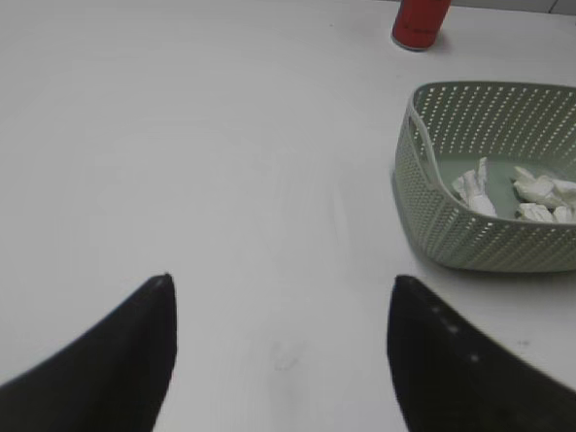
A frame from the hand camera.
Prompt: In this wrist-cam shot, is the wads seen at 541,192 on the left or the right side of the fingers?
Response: Right

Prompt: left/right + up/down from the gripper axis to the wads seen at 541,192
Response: 233 millimetres to the right / 83 millimetres down

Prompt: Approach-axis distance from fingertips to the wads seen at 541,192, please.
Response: 299 millimetres

